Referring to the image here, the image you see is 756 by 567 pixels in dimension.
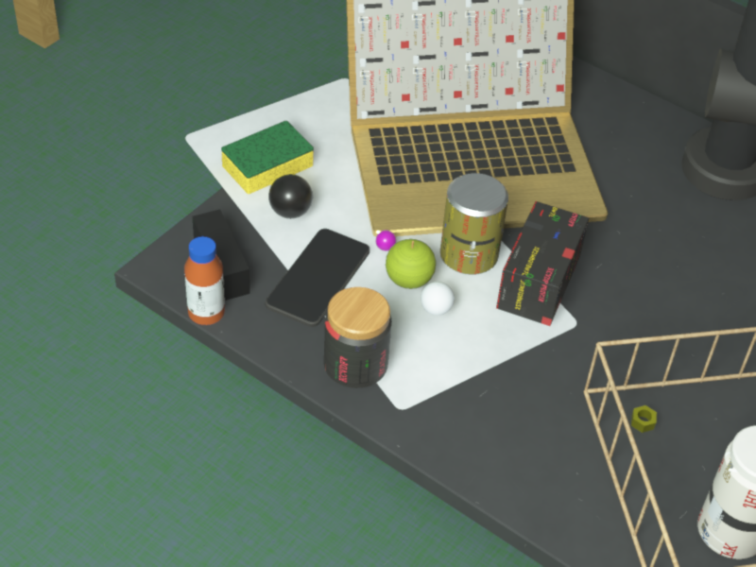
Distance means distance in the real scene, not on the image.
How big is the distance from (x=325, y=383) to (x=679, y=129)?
0.671 metres

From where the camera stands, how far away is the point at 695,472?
1484mm

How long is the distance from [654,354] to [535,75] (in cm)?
45.8

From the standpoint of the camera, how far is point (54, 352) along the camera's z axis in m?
2.432

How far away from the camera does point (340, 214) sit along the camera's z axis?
1.727 metres

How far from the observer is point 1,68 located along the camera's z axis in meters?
2.962

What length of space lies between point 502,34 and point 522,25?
0.030m

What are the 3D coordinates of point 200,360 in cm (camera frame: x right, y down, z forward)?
(-32.1, 14.0, 243.7)

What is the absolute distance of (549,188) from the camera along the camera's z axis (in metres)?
1.762

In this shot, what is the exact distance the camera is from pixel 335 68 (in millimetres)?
3021

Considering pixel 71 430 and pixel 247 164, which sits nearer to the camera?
pixel 247 164

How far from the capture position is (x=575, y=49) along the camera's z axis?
1.998 m

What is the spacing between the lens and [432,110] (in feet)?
6.022

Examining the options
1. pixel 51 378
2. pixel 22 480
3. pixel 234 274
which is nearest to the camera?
pixel 234 274

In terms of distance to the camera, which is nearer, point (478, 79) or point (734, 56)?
point (734, 56)

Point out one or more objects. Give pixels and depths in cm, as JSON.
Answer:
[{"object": "block", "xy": [225, 252], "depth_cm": 161.1}, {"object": "sponge", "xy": [266, 156], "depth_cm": 174.3}]

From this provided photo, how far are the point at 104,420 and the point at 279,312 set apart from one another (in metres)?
0.840

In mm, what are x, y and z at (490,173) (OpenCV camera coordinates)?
(149, -145, 1774)
